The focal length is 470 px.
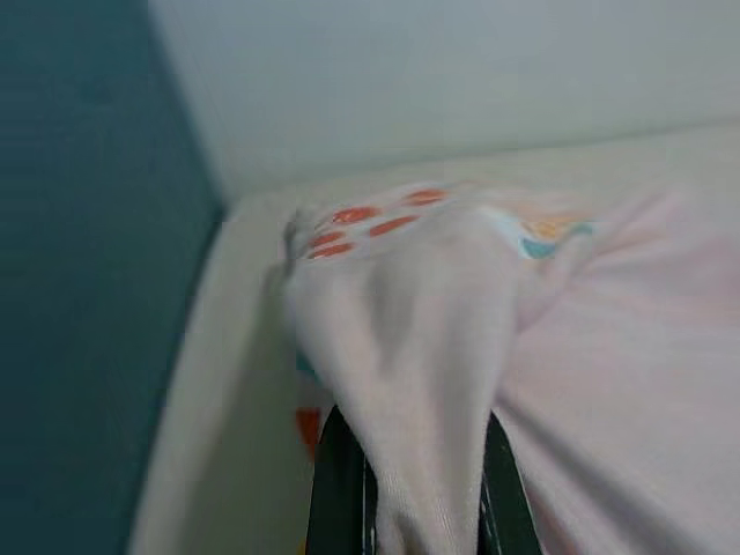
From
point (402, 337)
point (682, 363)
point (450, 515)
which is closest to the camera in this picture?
point (450, 515)

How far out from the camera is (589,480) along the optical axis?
104 mm

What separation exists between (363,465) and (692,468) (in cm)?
8.6

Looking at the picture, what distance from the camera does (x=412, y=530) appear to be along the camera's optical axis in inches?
2.57

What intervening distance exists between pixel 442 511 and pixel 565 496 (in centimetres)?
5.0

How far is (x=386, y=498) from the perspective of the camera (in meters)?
0.067

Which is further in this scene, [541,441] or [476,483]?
[541,441]

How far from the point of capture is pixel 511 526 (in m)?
0.064

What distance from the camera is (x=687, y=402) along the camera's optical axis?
0.413 feet

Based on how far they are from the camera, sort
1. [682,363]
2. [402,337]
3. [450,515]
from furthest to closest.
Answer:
[682,363] → [402,337] → [450,515]

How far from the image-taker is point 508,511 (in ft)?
0.214

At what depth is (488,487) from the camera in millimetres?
67

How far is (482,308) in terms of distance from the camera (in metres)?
0.104

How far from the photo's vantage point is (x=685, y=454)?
0.366 ft

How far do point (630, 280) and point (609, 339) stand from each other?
0.039 m

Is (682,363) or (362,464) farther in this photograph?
(682,363)

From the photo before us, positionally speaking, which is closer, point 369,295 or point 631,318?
point 369,295

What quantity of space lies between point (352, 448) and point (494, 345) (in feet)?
0.123

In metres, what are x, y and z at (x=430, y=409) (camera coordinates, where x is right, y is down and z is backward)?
(0.009, 0.022, -0.077)

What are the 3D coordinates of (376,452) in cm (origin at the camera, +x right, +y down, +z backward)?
(0.0, 2.6, -7.1)

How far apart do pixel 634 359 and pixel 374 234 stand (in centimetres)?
9.5

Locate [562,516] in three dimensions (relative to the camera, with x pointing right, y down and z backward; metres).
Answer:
(0.039, 0.050, -0.098)

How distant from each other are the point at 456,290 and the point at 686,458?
0.221 feet
